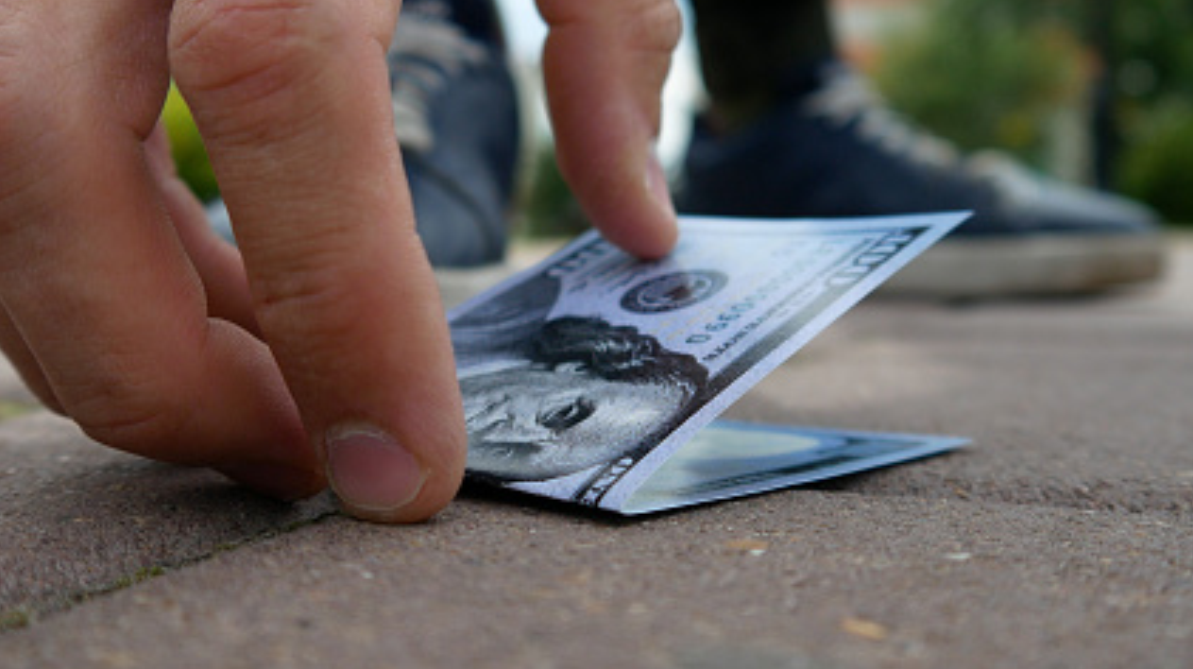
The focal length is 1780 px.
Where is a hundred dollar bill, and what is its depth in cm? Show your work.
Pixel: (673, 361)
Endpoints: (468, 418), (962, 219)
Size in pixels = √((962 - 468)² + (418 - 219)²) = 533 px
Physical size ≈ 7.5 cm
Distance from the camera = focal length · physical size / size in pixels = 1780 · 7.5 / 533 = 25.0 cm
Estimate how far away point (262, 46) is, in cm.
21.4
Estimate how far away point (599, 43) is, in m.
0.259
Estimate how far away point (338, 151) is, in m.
0.215
